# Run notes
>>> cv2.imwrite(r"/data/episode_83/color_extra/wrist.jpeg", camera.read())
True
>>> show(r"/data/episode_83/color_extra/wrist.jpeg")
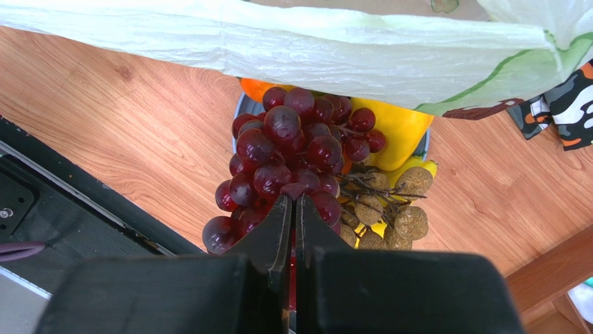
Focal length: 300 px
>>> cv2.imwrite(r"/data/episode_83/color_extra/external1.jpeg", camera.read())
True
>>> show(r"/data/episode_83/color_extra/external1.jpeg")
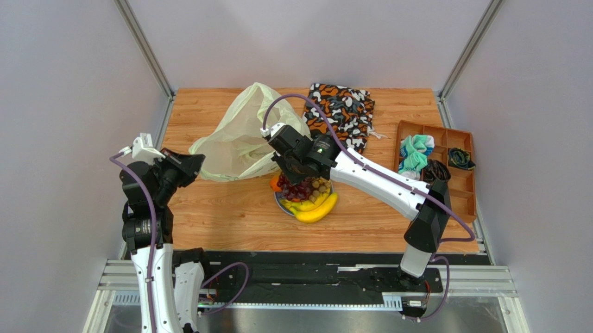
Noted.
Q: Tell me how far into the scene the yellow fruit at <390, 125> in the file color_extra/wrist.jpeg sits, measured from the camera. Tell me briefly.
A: 9.9 inches or so.
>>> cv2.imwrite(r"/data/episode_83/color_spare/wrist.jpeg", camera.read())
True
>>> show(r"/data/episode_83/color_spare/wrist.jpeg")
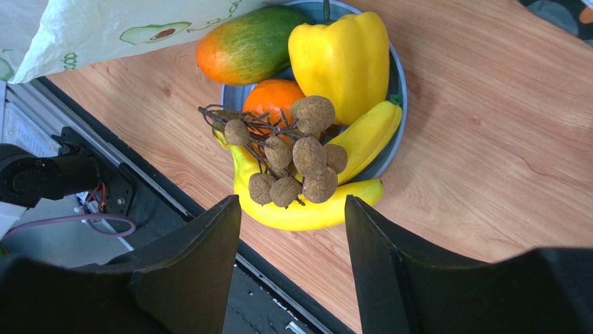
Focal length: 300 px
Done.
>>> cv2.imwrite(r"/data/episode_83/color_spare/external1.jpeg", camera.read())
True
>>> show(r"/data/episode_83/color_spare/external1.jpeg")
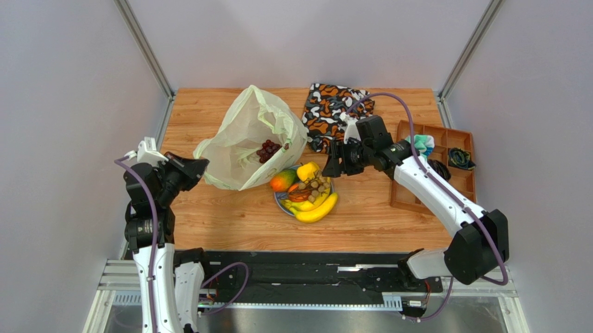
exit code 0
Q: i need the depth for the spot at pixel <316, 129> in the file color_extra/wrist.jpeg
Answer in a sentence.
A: The depth is 6.9 inches.
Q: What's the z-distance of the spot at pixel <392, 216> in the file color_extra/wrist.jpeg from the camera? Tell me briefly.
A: 8.8 inches from the camera.
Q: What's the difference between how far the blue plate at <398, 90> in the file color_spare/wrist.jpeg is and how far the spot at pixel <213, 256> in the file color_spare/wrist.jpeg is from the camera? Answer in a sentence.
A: The blue plate at <398, 90> in the file color_spare/wrist.jpeg is farther by 6.5 inches.
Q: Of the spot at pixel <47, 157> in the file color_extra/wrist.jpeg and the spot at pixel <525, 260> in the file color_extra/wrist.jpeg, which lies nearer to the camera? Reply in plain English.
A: The spot at pixel <47, 157> in the file color_extra/wrist.jpeg, by the look of it.
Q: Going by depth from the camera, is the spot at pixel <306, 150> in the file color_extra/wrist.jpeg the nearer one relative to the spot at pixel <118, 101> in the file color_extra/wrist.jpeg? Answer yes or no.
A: yes
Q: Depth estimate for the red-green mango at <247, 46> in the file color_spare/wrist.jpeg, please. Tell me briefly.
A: Estimated at 10.5 inches.
